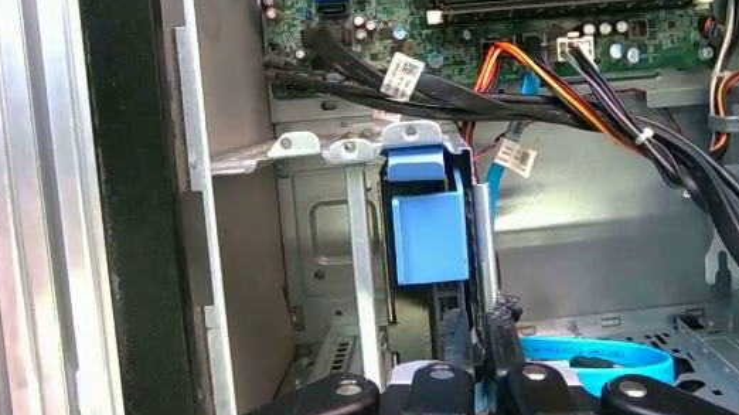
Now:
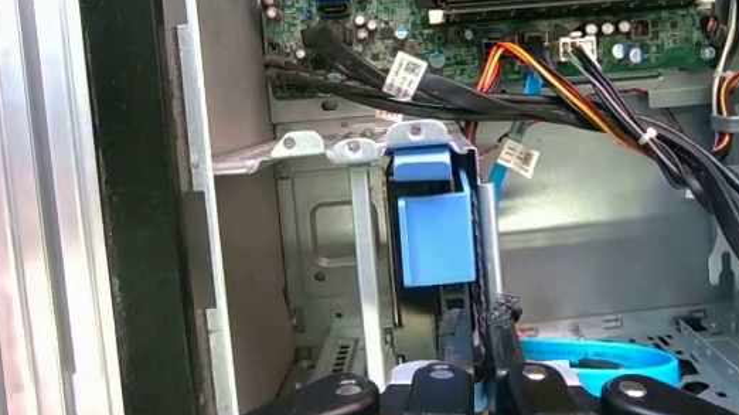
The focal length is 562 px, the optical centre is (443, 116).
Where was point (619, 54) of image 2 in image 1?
[617, 54]
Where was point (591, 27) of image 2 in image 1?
[588, 27]
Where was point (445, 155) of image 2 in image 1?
[439, 155]
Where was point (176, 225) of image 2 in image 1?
[174, 224]
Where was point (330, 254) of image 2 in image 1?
[329, 252]
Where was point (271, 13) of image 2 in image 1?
[270, 14]
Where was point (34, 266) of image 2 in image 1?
[37, 261]
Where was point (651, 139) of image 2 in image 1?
[648, 139]
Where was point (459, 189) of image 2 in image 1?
[453, 188]
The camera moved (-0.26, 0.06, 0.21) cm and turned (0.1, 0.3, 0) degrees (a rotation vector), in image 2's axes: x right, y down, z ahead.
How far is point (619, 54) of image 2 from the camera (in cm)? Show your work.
In image 1: (617, 54)
Lens distortion: small
Without the rotation = (617, 54) rotated by (-0.1, -0.3, 0) degrees = (614, 55)
Parallax in x = 614 − 619 = -5 px, too small to triangulate
Depth ≈ 30.0 cm
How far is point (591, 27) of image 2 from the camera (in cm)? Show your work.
In image 1: (588, 27)
Lens distortion: small
Without the rotation = (588, 27) rotated by (-0.1, -0.3, 0) degrees = (585, 28)
Parallax in x = 585 − 591 = -6 px, too small to triangulate
Depth ≈ 29.6 cm
